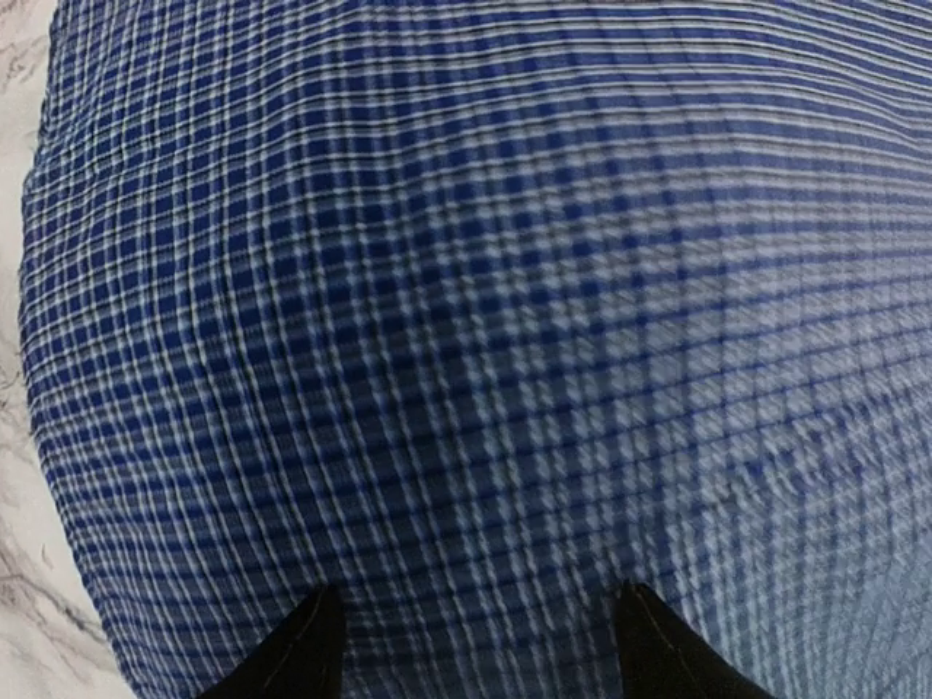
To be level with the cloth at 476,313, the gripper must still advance 0.028 meters.
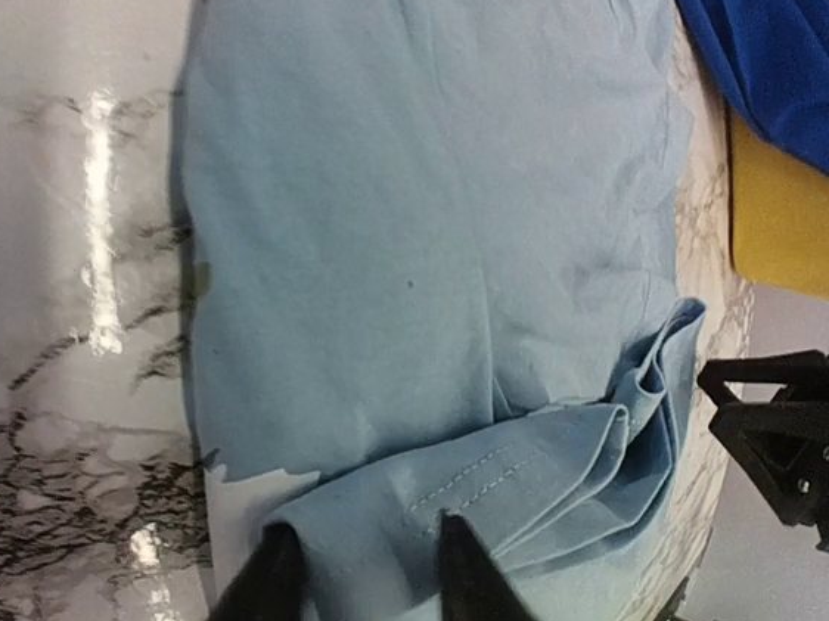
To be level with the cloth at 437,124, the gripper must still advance 0.063 meters.
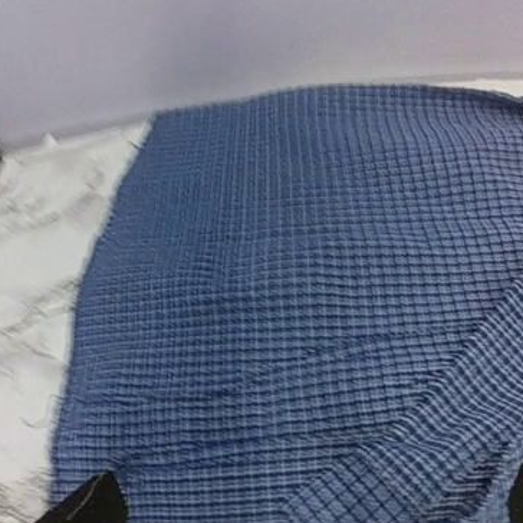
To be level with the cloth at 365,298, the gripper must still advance 0.217 meters.
